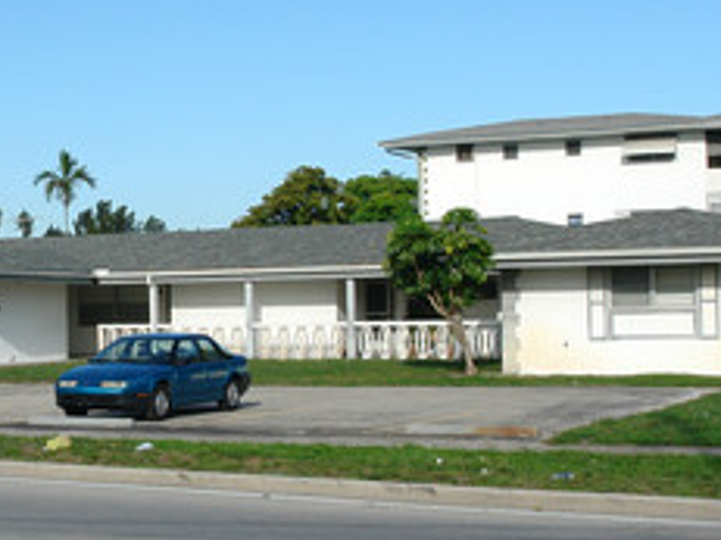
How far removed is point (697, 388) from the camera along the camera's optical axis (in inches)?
1125

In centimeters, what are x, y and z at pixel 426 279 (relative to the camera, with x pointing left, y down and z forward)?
(-140, 21, 3347)

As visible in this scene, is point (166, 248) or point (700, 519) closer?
point (700, 519)

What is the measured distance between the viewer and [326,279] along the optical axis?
141 feet

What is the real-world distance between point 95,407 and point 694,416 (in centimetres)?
881

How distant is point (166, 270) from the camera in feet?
139

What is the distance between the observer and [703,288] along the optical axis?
3268 centimetres

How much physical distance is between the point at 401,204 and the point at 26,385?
152 feet

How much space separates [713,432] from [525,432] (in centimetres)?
228

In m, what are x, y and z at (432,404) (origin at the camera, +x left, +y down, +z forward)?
(-1.16, 2.24, 25.22)

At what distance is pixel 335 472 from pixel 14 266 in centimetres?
2570

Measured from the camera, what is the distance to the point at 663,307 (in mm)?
32902

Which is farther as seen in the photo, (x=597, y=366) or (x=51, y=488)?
(x=597, y=366)

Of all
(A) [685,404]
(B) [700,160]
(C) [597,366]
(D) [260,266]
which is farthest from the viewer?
(B) [700,160]

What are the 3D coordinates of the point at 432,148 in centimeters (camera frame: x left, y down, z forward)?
(-243, -427, 5360)

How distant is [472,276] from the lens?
33196 millimetres

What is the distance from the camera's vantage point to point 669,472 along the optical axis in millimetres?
15801

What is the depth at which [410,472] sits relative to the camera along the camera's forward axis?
15753mm

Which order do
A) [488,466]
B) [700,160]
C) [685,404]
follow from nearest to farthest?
1. [488,466]
2. [685,404]
3. [700,160]

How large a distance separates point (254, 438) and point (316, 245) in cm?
2317

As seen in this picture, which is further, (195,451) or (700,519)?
(195,451)

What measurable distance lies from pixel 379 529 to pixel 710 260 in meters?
21.0

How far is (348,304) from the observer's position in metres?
41.4
